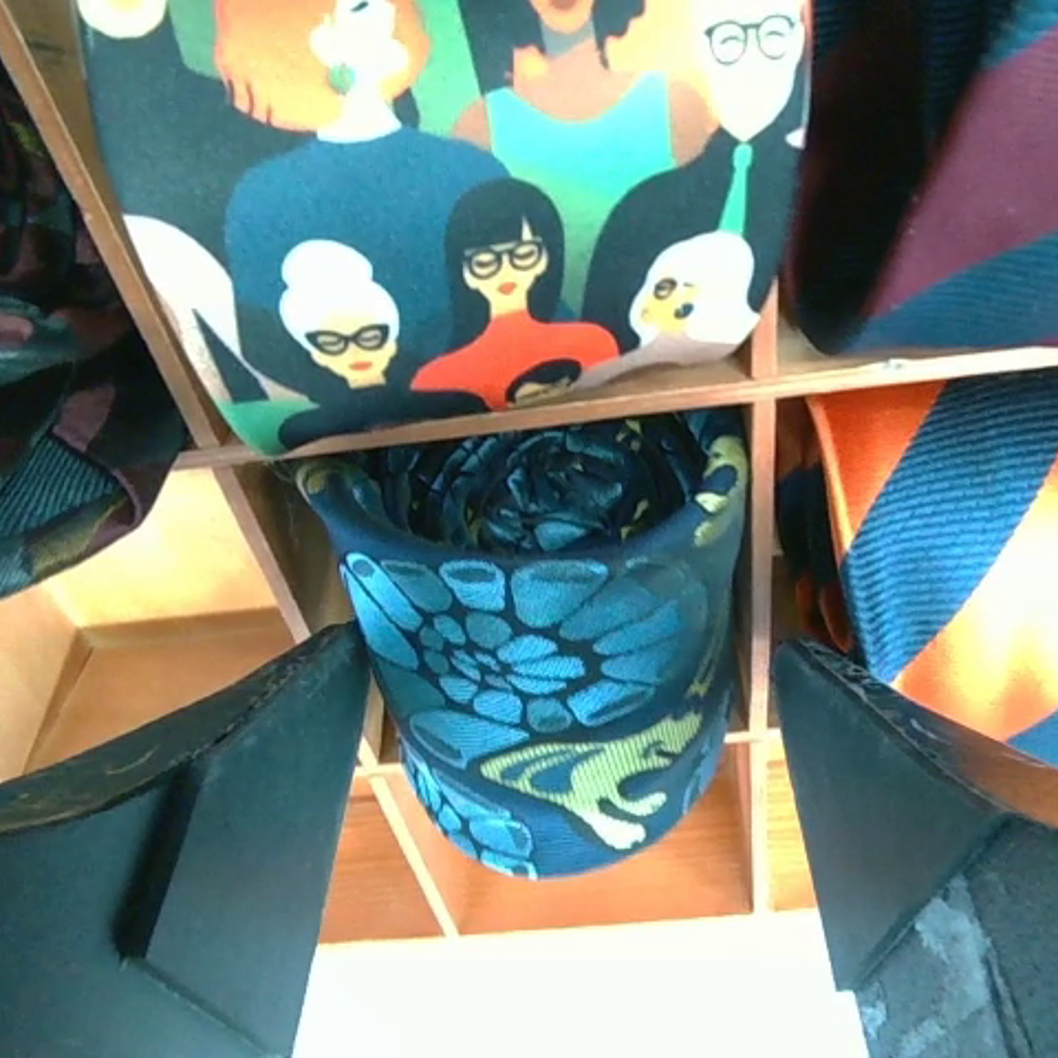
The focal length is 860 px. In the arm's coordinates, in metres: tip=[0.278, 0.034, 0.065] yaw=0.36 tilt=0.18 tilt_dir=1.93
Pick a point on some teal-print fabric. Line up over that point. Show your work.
Teal-print fabric: pixel (536, 578)
Going straight down, the gripper lands at: (576, 648)
Error right in the image ≈ -0.005 m
Error up in the image ≈ 0.034 m
Image right, in the arm's axes = (cos(yaw), sin(yaw)) = (cos(0.36), sin(0.36)) = (0.936, 0.352)
Image up, in the arm's axes = (-sin(yaw), cos(yaw)) = (-0.352, 0.936)
Move = error right · image right + error up · image up = -0.005 · (0.936, 0.352) + 0.034 · (-0.352, 0.936) = (-0.017, 0.030) m
Target = tip + move = (0.278, 0.034) + (-0.017, 0.030) = (0.261, 0.064) m
Length of the move = √((-0.017)² + 0.030²) = 0.034 m
Already lined up (within 0.02 m)? 0.034 ≥ 0.02, so no
